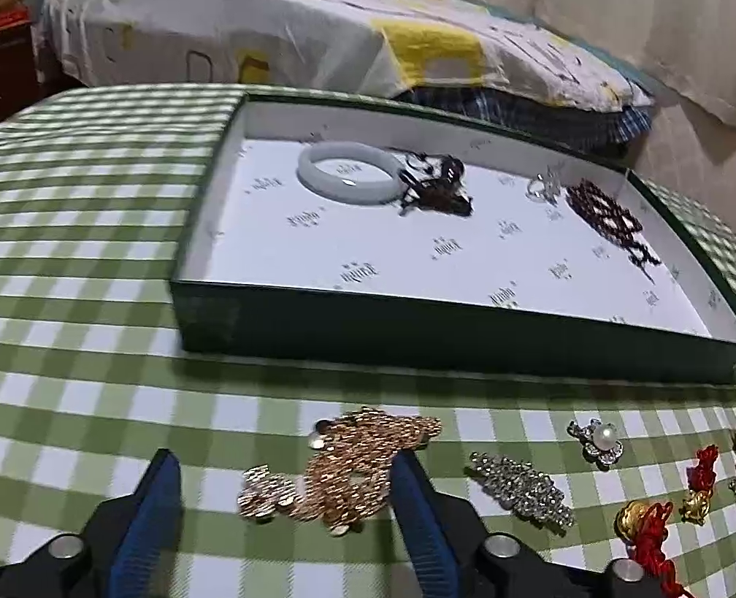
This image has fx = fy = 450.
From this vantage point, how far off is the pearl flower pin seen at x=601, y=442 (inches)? 6.2 in
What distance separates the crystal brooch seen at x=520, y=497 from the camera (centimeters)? 13.8 cm
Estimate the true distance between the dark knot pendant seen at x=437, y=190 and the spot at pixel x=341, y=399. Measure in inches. 6.4 in
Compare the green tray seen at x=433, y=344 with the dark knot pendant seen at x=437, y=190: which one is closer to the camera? the green tray
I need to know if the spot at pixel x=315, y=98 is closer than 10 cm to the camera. no
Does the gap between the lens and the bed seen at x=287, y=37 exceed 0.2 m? yes
